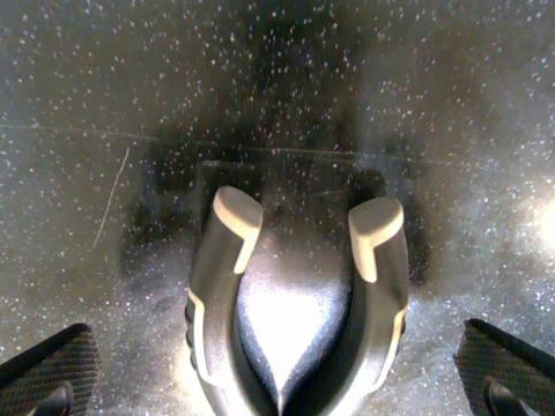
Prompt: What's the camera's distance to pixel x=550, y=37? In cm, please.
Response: 8.4 cm

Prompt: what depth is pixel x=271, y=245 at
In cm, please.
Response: 10.1 cm

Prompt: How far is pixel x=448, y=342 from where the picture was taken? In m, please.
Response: 0.118 m

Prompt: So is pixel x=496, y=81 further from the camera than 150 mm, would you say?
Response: Nope

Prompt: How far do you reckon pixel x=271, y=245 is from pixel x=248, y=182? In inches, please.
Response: 0.7 in

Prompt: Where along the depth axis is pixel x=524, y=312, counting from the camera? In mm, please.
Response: 114 mm

